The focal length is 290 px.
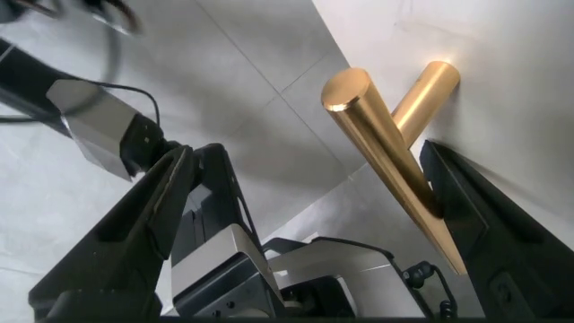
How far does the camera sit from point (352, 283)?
568mm

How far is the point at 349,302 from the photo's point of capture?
1.806ft

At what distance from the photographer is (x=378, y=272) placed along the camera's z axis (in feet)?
1.844

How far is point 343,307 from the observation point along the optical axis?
21.73 inches

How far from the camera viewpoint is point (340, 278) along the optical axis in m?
0.579

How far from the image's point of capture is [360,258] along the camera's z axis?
59.0cm

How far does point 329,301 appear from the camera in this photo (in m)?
0.570

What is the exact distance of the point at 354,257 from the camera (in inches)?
23.54

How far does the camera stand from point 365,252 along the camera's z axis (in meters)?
0.598
